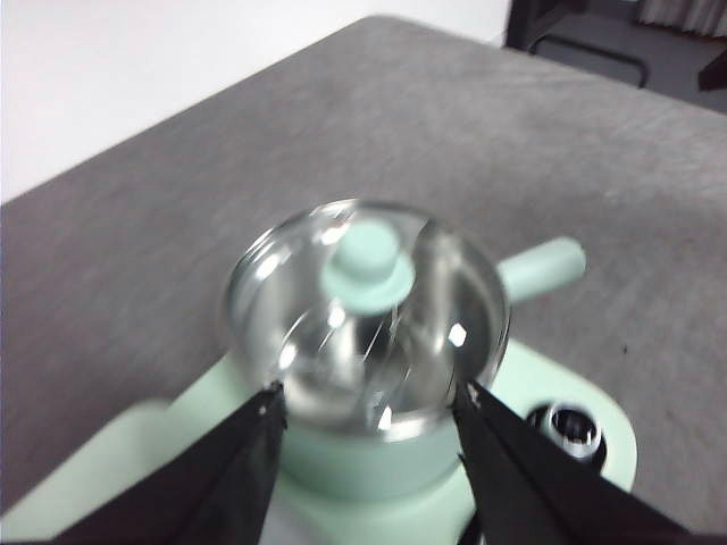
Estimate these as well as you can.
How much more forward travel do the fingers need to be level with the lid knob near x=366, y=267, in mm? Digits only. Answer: 140
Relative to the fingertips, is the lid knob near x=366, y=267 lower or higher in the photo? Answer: higher
